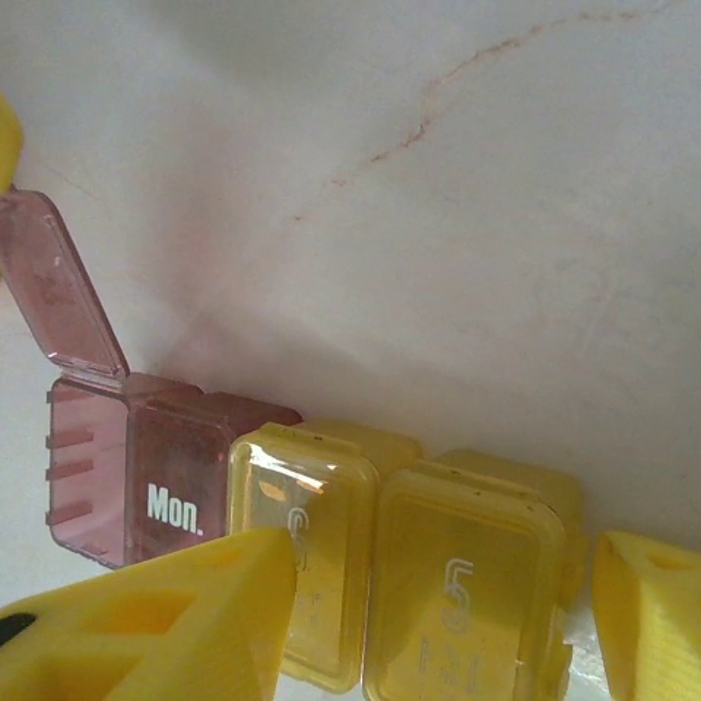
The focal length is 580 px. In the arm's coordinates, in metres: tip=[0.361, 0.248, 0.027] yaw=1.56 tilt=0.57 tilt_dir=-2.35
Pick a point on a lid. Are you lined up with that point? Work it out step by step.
Lid: pixel (22, 227)
Going straight down, the gripper lands at: (444, 555)
Gap right in the picture ≈ -0.068 m
Gap up in the picture ≈ 0.054 m
Picture right, in the arm's axes = (cos(yaw), sin(yaw)) = (cos(1.56), sin(1.56)) = (0.011, 1.000)
Picture up, in the arm's axes = (-sin(yaw), cos(yaw)) = (-1.000, 0.011)
Move = gap right × picture right + gap up × picture up = -0.068 × (0.011, 1.000) + 0.054 × (-1.000, 0.011) = (-0.055, -0.067) m
Goal = tip + move = (0.361, 0.248) + (-0.055, -0.067) = (0.306, 0.181) m
Distance to move = √((-0.055)² + (-0.067)²) = 0.087 m
Lined up (within 0.02 m)? 0.087 ≥ 0.02, so no
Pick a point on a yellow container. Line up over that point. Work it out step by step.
Yellow container: pixel (304, 478)
Going straight down, the gripper lands at: (444, 555)
Gap right in the picture ≈ -0.018 m
Gap up in the picture ≈ 0.014 m
Picture right, in the arm's axes = (cos(yaw), sin(yaw)) = (cos(1.56), sin(1.56)) = (0.011, 1.000)
Picture up, in the arm's axes = (-sin(yaw), cos(yaw)) = (-1.000, 0.011)
Move = gap right × picture right + gap up × picture up = -0.018 × (0.011, 1.000) + 0.014 × (-1.000, 0.011) = (-0.014, -0.018) m
Goal = tip + move = (0.361, 0.248) + (-0.014, -0.018) = (0.347, 0.230) m
Distance to move = √((-0.014)² + (-0.018)²) = 0.023 m
Lined up to begin with (within 0.02 m)? 0.023 ≥ 0.02, so no
